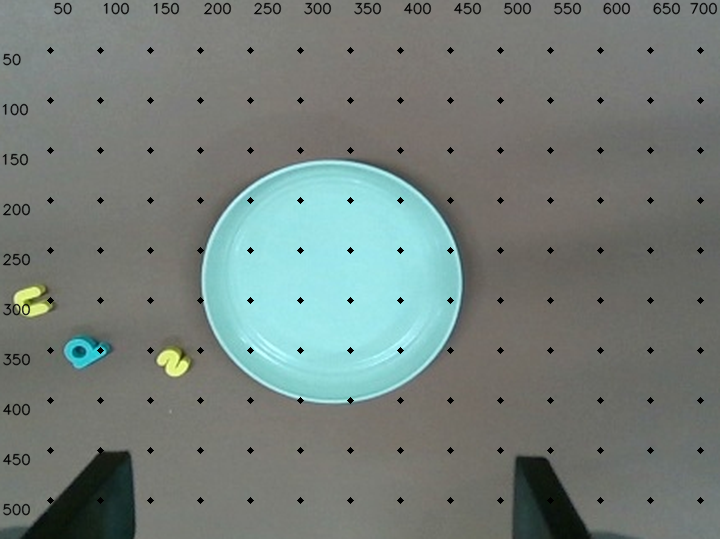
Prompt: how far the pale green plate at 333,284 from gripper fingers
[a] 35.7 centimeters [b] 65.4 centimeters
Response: a

